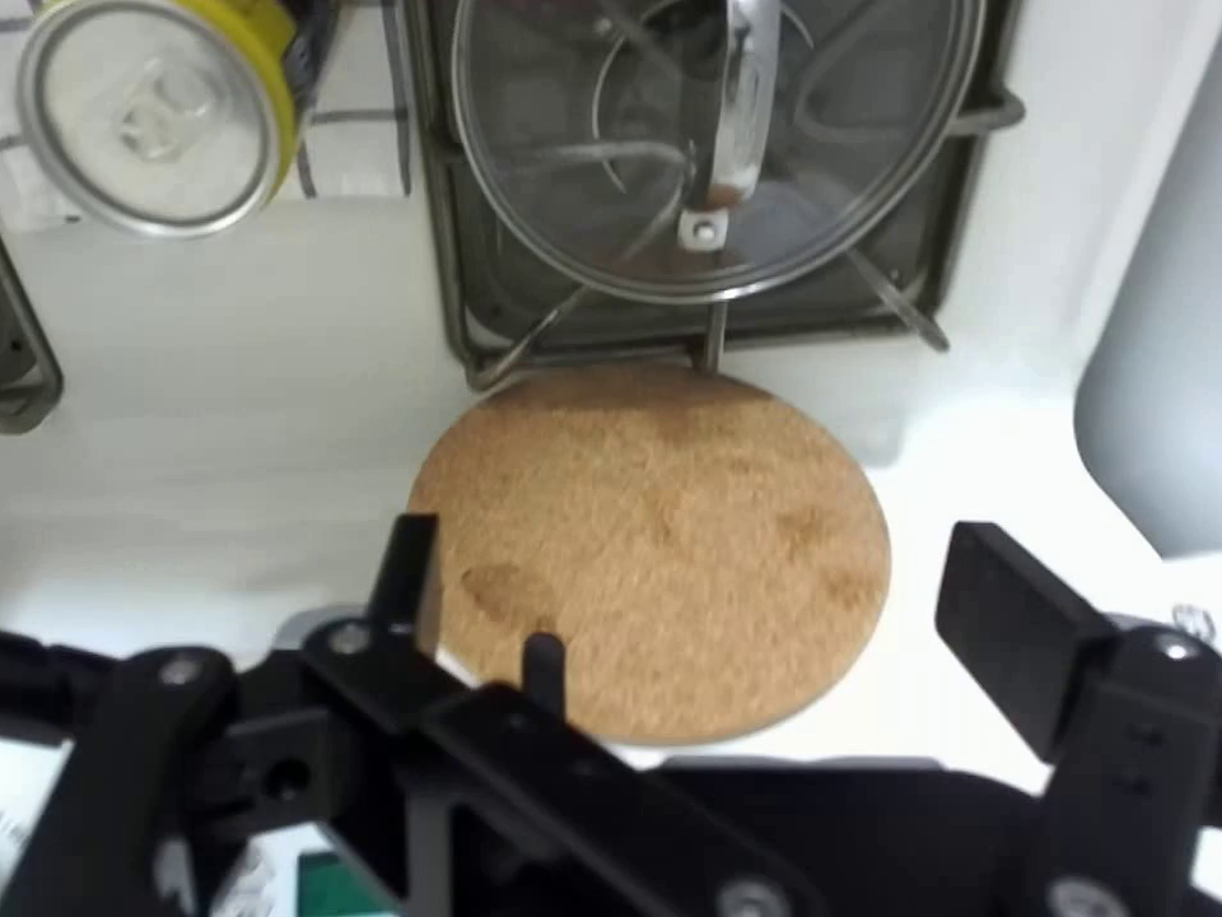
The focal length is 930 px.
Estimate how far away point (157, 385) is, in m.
0.414
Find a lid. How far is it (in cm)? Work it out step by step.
Location: (699, 135)
Endpoints: (466, 151), (937, 151)
Apparent size = 937 − 466 = 471 px
Real size ≈ 17.2 cm
Distance from the camera = focal length × real size / apparent size = 930 × 17.2 / 471 = 34.0 cm
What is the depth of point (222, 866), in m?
0.111
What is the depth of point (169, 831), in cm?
8.5
